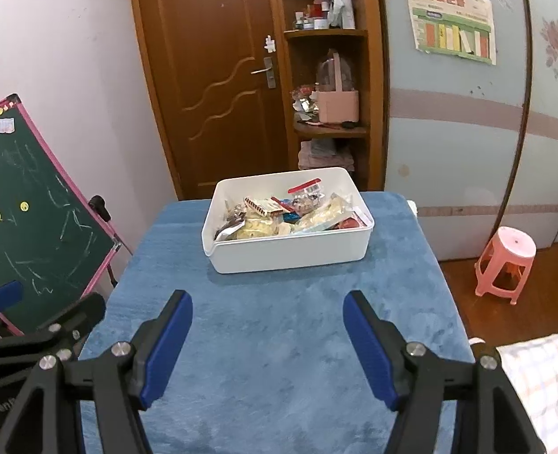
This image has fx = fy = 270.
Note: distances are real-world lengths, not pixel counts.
Between pixel (260, 101) and pixel (224, 14), the distance is 59.9 cm.
Along the optical axis, pixel (216, 67) lies beyond pixel (224, 14) by 20.9 cm.
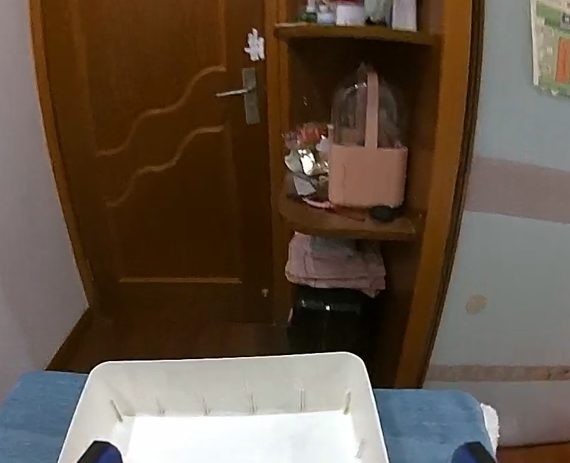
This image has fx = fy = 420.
Between pixel (283, 34) and pixel (60, 343), the distance is 140.7 cm.
